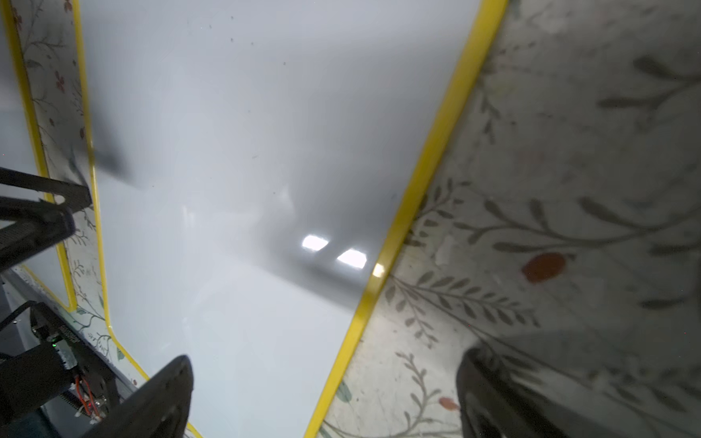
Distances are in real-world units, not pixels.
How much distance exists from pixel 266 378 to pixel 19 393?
13.65 inches

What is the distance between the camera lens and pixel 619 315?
0.256 ft

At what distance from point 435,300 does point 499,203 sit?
3.7 centimetres

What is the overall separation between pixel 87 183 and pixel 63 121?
45mm

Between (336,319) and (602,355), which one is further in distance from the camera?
(336,319)

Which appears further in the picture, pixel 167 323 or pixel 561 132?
pixel 167 323

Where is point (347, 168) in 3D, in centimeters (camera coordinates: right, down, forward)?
(-0.2, -1.7, 9.9)

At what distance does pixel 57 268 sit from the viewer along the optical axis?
0.27 m

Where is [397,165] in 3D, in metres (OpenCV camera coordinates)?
(0.015, -0.017, 0.092)

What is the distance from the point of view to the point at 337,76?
92 mm

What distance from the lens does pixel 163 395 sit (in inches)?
2.88

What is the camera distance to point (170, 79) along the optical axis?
12.4 centimetres

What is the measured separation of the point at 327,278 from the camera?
11.5 cm

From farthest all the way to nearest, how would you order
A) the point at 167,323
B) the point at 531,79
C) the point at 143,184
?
the point at 167,323 > the point at 143,184 > the point at 531,79

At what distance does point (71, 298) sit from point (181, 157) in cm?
27.5

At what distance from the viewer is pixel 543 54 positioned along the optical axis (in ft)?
0.23

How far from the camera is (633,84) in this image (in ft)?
0.22

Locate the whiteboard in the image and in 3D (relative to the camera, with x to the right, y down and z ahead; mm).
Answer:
(247, 131), at (-45, -36, 113)
